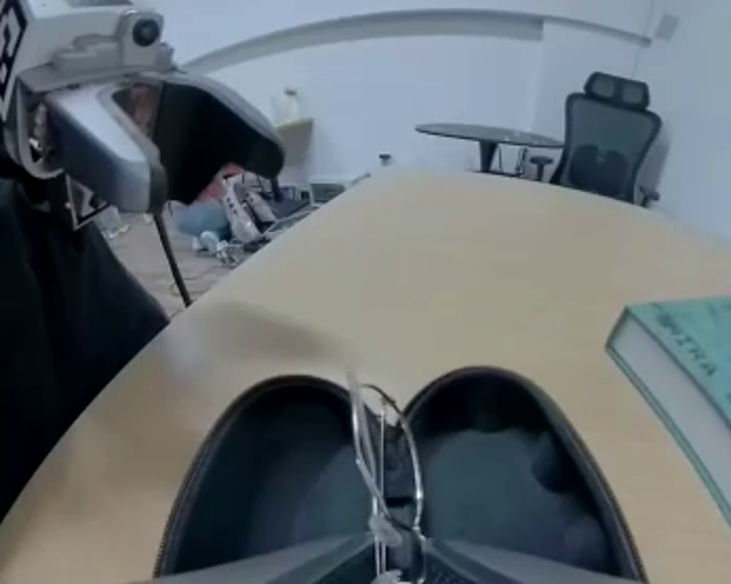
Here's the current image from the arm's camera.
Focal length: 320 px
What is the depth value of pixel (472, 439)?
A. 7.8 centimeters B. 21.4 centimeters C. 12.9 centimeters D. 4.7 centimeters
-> C
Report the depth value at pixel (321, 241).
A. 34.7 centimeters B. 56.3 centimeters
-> A
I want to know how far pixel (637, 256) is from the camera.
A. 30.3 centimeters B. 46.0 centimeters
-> A
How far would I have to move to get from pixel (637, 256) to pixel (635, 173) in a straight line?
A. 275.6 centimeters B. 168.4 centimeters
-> B
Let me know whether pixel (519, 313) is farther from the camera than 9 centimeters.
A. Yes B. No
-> A
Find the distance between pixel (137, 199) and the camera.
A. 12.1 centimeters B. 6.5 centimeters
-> A
